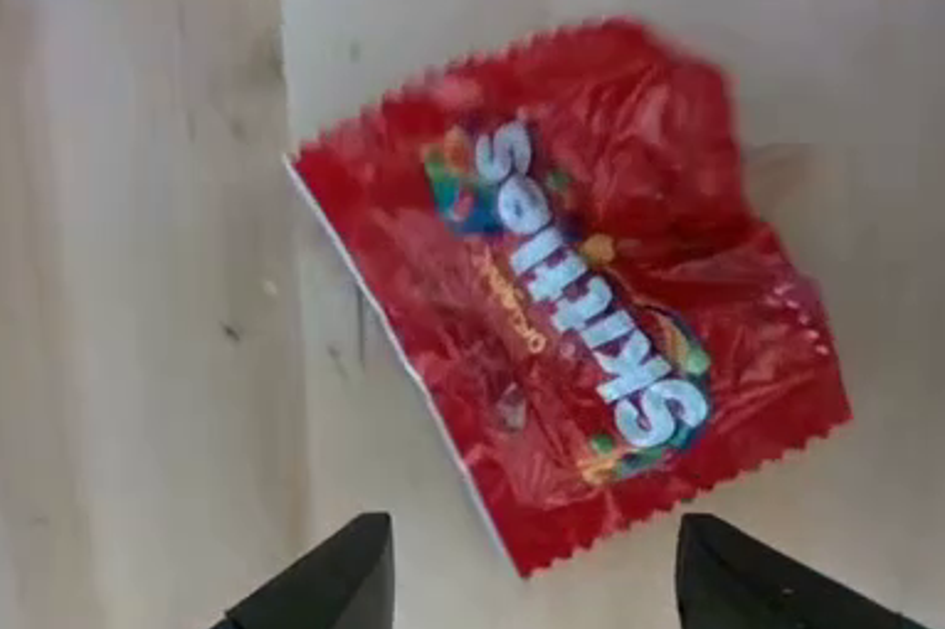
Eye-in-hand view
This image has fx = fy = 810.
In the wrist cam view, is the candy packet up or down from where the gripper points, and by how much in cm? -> Up by 3.1 centimeters.
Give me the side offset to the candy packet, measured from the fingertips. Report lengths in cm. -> Right by 0.4 centimeters.
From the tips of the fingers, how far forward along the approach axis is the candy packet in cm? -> Approximately 3.3 centimeters.
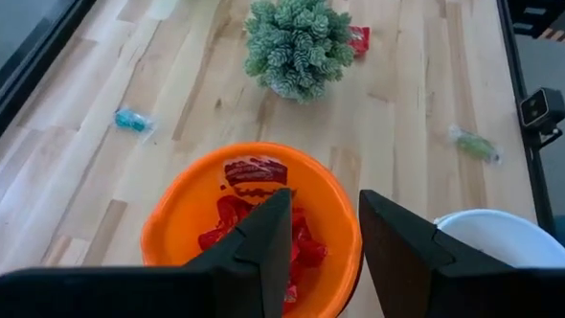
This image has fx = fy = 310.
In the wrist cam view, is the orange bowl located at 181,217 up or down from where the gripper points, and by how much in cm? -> Down by 9.6 centimeters.
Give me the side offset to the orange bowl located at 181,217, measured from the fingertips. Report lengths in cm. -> Left by 11.4 centimeters.
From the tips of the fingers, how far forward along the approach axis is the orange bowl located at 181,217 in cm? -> Approximately 13.9 centimeters.
